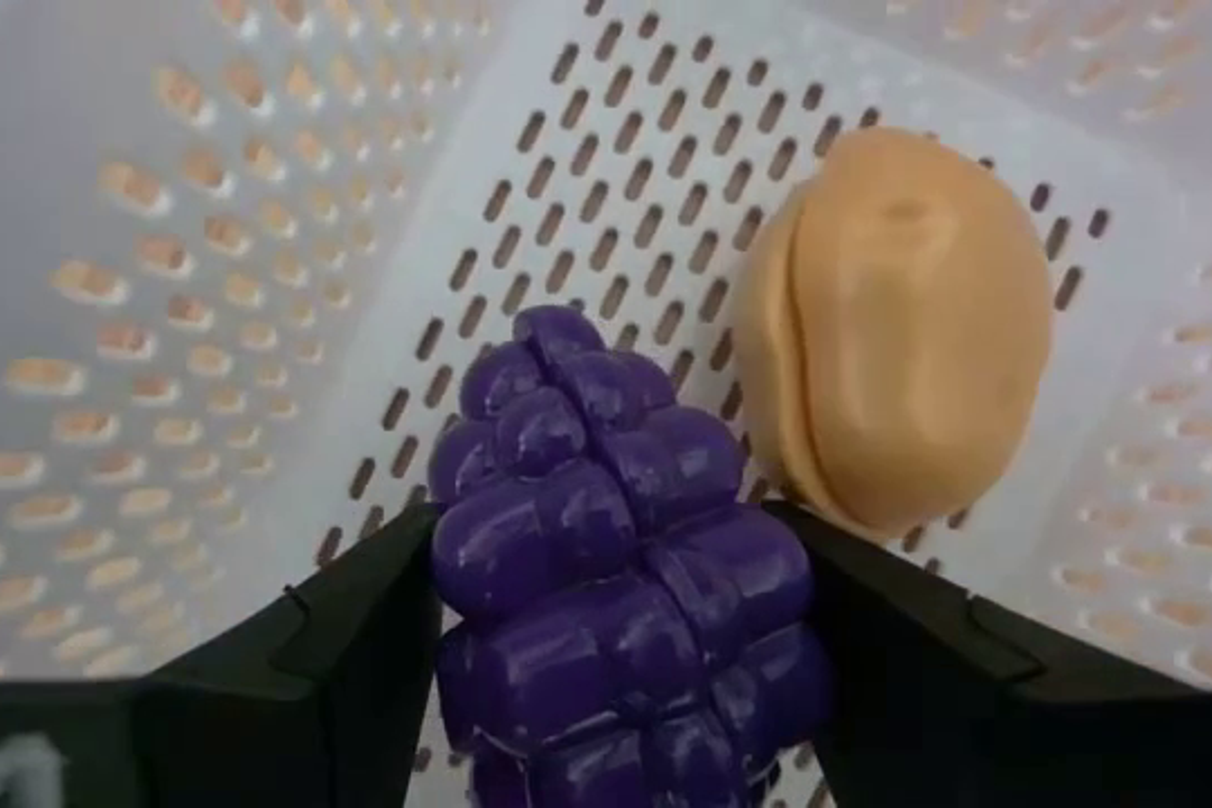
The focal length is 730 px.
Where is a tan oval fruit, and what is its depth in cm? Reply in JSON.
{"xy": [905, 337], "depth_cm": 9.7}
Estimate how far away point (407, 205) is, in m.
0.135
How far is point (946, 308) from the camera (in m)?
0.096
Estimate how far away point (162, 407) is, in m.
0.104
